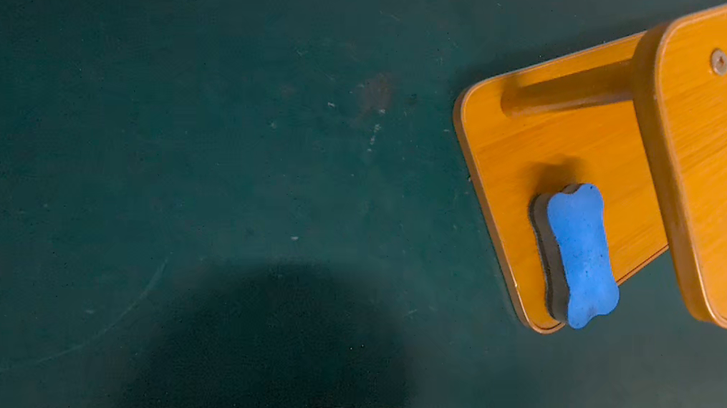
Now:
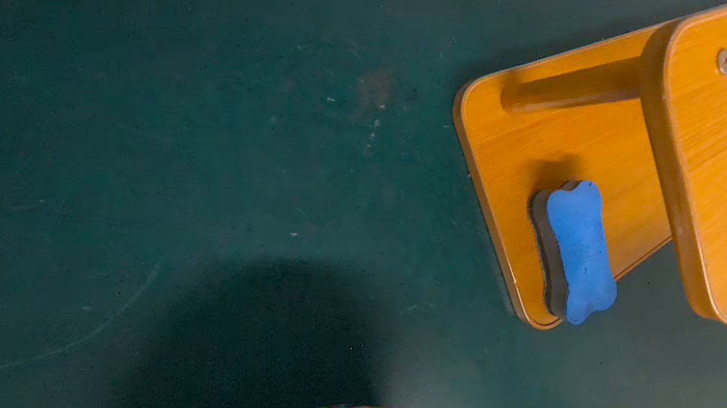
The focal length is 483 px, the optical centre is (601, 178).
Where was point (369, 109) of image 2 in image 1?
[370, 113]
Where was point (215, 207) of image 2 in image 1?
[216, 211]
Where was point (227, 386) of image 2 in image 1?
[228, 388]
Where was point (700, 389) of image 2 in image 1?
[707, 394]
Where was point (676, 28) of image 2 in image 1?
[667, 28]
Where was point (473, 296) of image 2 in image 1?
[474, 300]
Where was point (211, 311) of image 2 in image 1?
[212, 314]
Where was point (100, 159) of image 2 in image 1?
[104, 165]
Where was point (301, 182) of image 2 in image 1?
[301, 187]
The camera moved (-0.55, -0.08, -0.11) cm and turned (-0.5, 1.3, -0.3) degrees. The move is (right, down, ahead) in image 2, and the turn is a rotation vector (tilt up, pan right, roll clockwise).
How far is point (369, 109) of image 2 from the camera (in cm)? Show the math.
In image 1: (370, 113)
Lens distortion: small
With the camera's turn undone = (370, 113) rotated by (0.5, -1.3, 0.3) degrees = (356, 107)
Shift in x = 356 - 369 = -13 px
Pixels from centre = 356 - 601 = -245 px
Depth = (focal length * move right - pixels from centre * move ahead) / shift = (483 * (-0.55) - (-245) * (-0.11)) / (-13) = (-265.65 - 26.95) / (-13) = -292.6 / (-13) = 22.5 cm
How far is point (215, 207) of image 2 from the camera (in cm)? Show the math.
In image 1: (216, 211)
Lens distortion: small
With the camera's turn undone = (216, 211) rotated by (0.5, -1.3, 0.3) degrees = (198, 205)
Shift in x = 198 - 215 = -17 px
Pixels from centre = 198 - 601 = -403 px
Depth = (focal length * move right - pixels from centre * move ahead) / shift = (483 * (-0.55) - (-403) * (-0.11)) / (-17) = (-265.65 - 44.33) / (-17) = -309.98 / (-17) = 18.2 cm
